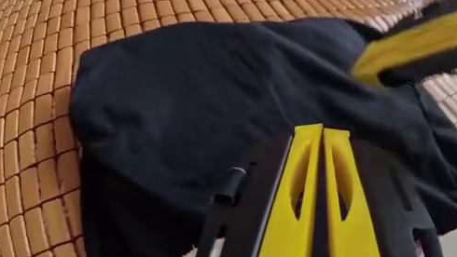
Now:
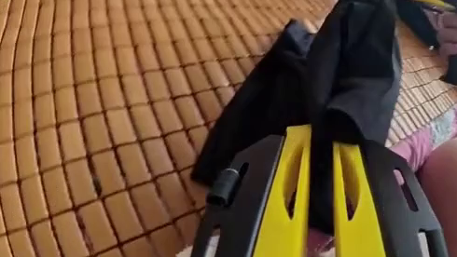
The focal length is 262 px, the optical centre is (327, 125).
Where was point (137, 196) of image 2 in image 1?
hidden
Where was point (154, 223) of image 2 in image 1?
hidden
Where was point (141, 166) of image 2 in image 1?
hidden
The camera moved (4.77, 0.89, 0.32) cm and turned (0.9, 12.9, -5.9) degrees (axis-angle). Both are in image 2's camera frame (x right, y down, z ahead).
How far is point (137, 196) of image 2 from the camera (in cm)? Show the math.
Same point in image 1: hidden, so can't triangulate
Depth by eye ≈ 17.5 cm
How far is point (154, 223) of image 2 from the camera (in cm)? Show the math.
Same point in image 1: hidden, so can't triangulate
Depth by eye ≈ 17.2 cm
